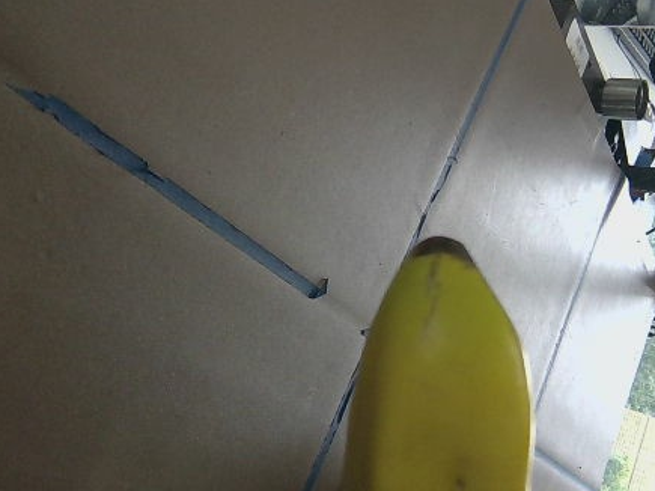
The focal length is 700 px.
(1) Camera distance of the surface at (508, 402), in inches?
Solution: around 5.2 inches
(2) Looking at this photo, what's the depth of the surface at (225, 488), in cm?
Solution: around 48.8 centimetres
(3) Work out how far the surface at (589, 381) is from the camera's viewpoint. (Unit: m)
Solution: around 1.045 metres
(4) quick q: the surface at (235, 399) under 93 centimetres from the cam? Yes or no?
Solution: yes
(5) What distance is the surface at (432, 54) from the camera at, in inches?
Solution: around 22.5 inches
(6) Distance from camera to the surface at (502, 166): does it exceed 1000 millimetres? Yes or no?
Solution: no
